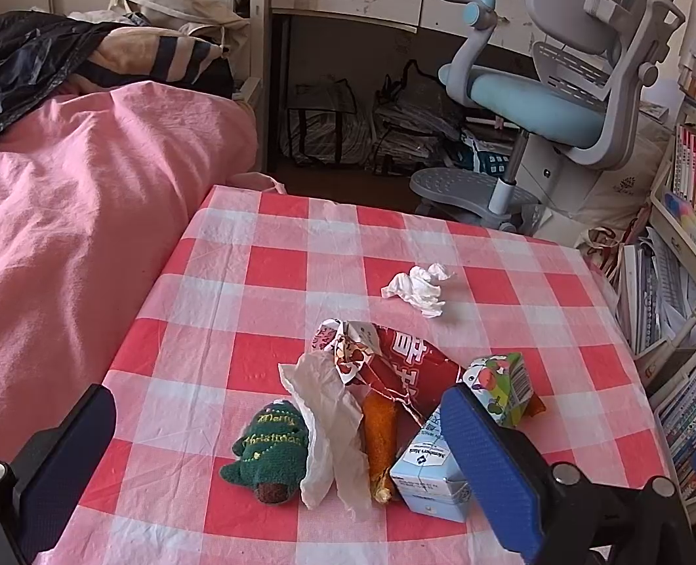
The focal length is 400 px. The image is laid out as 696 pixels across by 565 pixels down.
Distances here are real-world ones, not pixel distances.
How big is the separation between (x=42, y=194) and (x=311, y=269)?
0.291 metres

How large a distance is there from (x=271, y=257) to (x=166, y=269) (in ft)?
0.335

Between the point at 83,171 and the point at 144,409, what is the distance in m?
0.280

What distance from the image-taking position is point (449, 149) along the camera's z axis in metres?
1.497

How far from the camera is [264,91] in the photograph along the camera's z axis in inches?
42.05

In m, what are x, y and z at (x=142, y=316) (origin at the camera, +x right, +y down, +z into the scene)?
(-0.169, 0.029, 0.303)

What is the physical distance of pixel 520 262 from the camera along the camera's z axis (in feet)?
1.502

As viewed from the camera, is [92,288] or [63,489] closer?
[63,489]

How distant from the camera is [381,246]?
1.422 feet

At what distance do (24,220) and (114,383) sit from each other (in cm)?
18.9

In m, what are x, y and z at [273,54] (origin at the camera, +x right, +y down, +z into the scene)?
(-0.206, -0.713, 1.105)

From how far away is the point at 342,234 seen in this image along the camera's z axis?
1.431 feet

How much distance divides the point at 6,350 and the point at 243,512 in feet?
0.663

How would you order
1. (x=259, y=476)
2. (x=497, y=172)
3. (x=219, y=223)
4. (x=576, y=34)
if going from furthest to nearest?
(x=497, y=172)
(x=576, y=34)
(x=219, y=223)
(x=259, y=476)

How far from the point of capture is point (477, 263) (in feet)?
1.452

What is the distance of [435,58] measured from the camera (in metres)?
1.468

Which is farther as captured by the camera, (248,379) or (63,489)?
(248,379)

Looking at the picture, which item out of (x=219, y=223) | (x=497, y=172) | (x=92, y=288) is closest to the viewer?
(x=92, y=288)

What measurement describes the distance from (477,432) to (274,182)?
0.508m

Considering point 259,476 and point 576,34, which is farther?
point 576,34

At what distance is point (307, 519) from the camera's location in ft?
0.723

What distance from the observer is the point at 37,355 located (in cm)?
22.4

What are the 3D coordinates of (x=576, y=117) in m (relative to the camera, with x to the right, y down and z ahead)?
(0.453, -0.304, 0.640)
